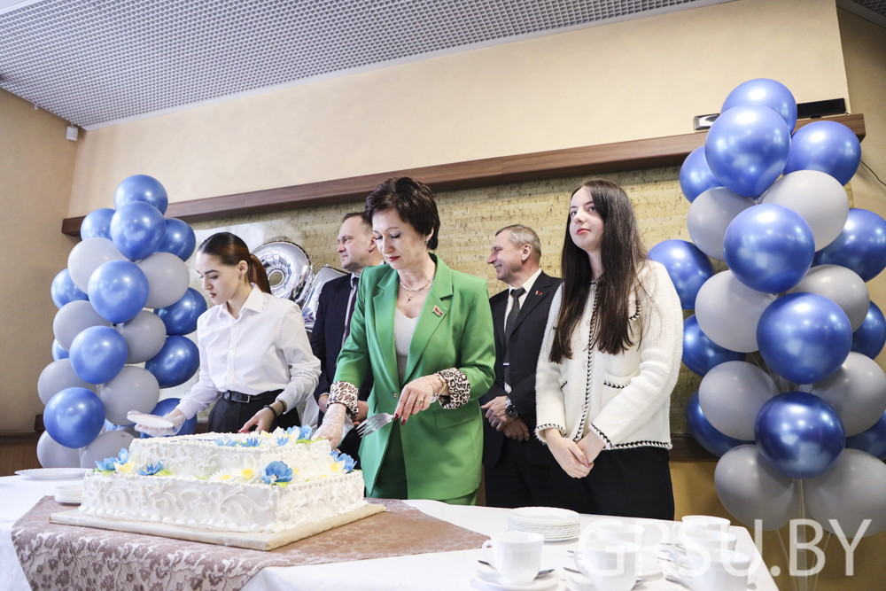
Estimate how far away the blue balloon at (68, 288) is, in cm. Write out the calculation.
Edges: (63, 269), (87, 300)
Real span ~ 24.3 cm
Span in pixels = sqrt((87 - 63)**2 + (300 - 269)**2) = 39 px
Focal length ~ 600 px
Distance from the camera = focal length * real span / span in pixels = 600 * 24.3 / 39 = 373.8 cm
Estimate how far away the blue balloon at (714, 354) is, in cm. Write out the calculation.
Edges: (687, 317), (743, 360)
Real span ~ 30.8 cm
Span in pixels = sqrt((743 - 687)**2 + (360 - 317)**2) = 71 px
Distance from the camera = focal length * real span / span in pixels = 600 * 30.8 / 71 = 260.3 cm
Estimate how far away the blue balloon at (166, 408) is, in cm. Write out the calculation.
Edges: (140, 434), (195, 430)
Real span ~ 32.7 cm
Span in pixels = sqrt((195 - 140)**2 + (434 - 430)**2) = 55 px
Distance from the camera = focal length * real span / span in pixels = 600 * 32.7 / 55 = 356.7 cm
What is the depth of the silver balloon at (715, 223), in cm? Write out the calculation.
Edges: (731, 190), (699, 248)
Real span ~ 27.9 cm
Span in pixels = sqrt((731 - 699)**2 + (248 - 190)**2) = 66 px
Distance from the camera = focal length * real span / span in pixels = 600 * 27.9 / 66 = 253.6 cm
